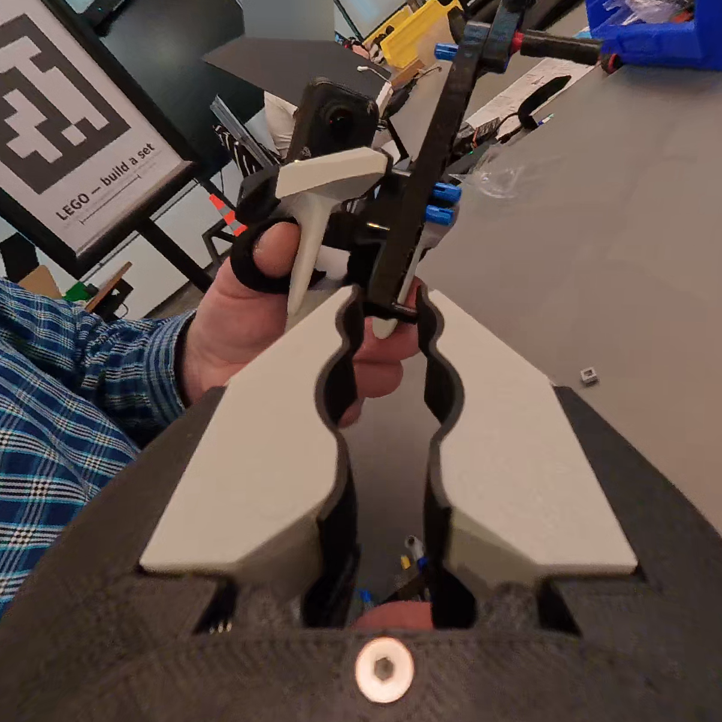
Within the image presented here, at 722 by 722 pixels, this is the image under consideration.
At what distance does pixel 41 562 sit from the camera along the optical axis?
66 millimetres

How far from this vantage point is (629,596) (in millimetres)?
60

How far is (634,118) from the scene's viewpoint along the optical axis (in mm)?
448

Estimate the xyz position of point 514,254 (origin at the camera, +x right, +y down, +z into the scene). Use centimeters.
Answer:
(14.0, -9.7, 42.1)

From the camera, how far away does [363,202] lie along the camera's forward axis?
0.702ft

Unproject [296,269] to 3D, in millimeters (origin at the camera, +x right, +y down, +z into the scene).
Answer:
(-24, -36, 187)

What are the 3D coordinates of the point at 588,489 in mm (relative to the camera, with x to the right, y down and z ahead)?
(35, 19, 73)

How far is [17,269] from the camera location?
2570 millimetres

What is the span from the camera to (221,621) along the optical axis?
6.4 cm

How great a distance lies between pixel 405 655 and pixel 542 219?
17.59 inches

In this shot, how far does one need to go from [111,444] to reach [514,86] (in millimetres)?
861

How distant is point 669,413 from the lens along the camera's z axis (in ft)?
0.76

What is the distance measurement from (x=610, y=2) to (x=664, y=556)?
67.6 cm

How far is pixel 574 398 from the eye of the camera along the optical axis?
9.0cm

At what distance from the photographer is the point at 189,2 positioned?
10.096ft
